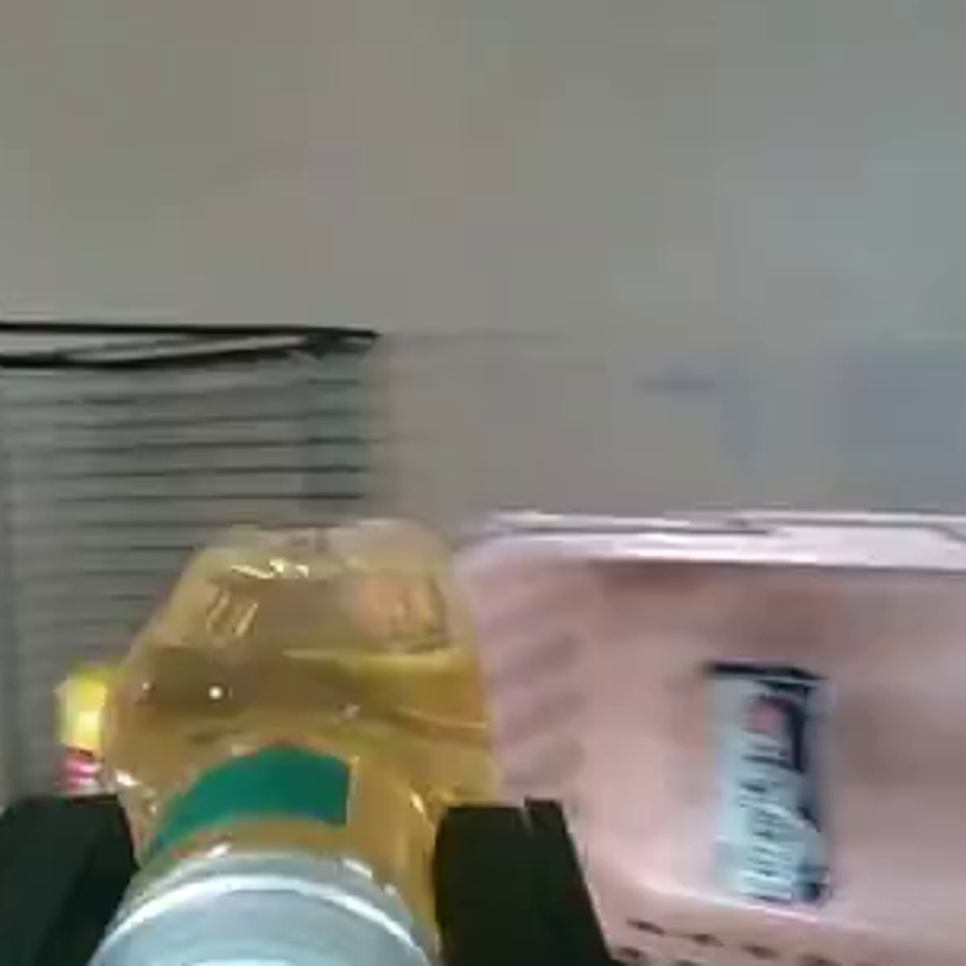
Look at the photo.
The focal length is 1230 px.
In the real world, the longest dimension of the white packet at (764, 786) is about 89mm.
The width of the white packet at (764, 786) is 39mm.
